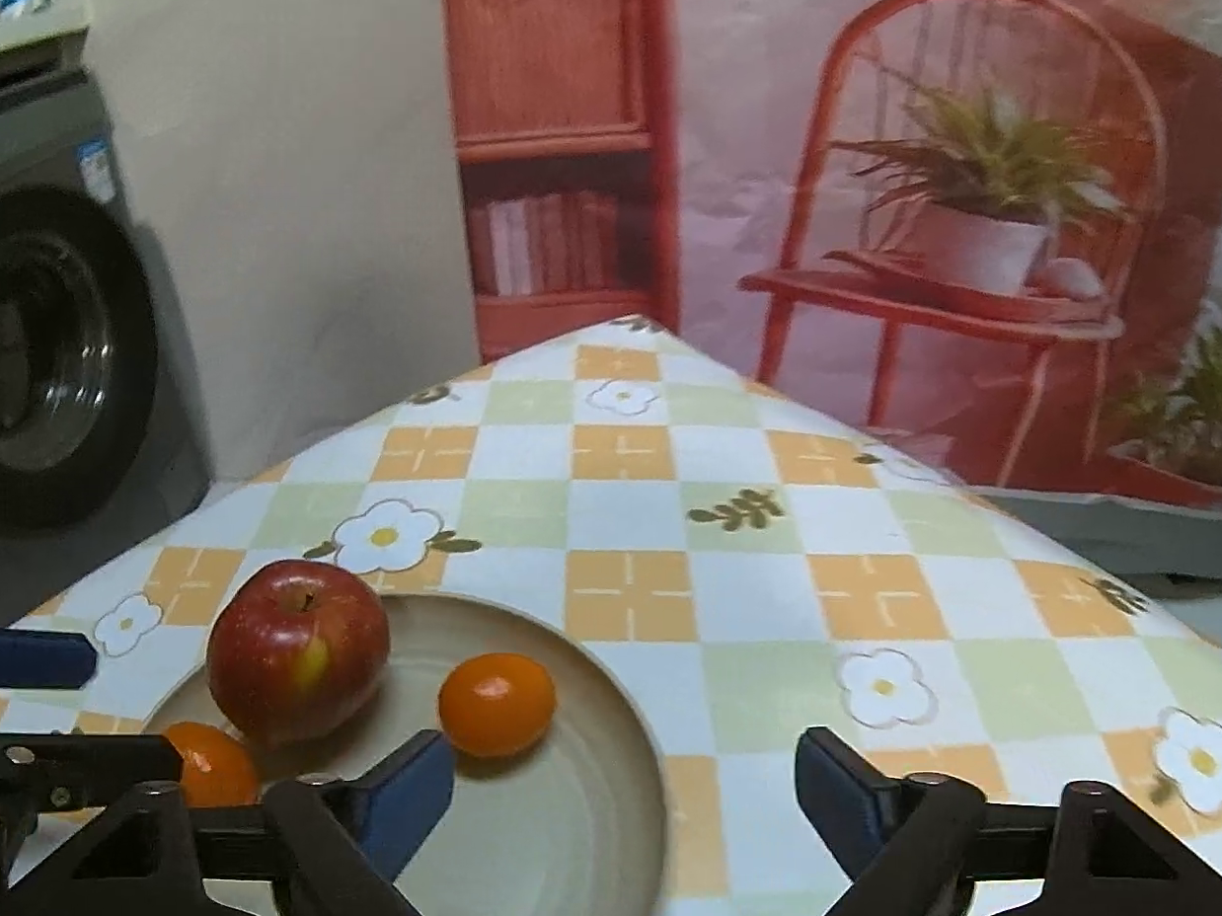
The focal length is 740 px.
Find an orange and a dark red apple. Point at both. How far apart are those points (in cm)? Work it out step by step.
Orange: at (496, 700), depth ~ 23.9 cm
Dark red apple: at (299, 647), depth ~ 21.9 cm
Gap across the image ~ 6.4 cm
Depth gap = 23.9 - 21.9 = 2.0 cm
Distance = sqrt(gap across the image**2 + depth gap**2) = sqrt(6.4**2 + 2.0**2) = 6.7 cm
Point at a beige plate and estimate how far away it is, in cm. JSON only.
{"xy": [551, 838], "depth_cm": 22.9}
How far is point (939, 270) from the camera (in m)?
0.674
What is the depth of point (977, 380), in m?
0.753
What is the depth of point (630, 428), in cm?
42.1
